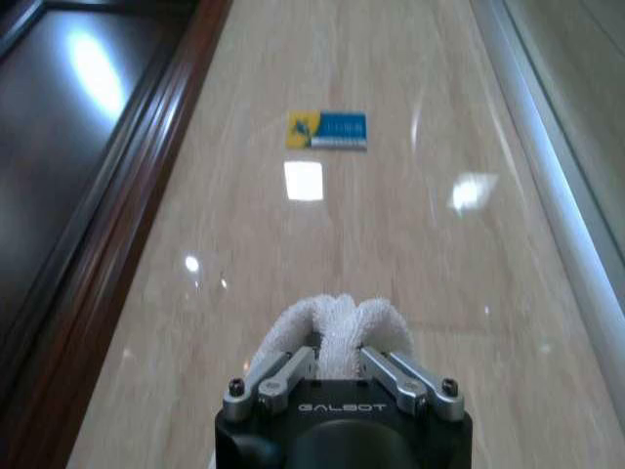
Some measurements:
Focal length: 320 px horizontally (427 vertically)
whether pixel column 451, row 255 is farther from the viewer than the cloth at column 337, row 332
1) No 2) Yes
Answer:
2)
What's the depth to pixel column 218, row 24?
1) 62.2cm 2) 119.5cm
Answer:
1)
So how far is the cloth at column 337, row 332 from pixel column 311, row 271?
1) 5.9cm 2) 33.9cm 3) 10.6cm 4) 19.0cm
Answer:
4)
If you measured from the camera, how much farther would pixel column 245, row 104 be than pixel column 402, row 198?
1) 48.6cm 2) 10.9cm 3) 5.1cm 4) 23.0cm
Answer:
2)
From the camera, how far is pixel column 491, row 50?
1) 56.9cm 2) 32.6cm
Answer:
1)
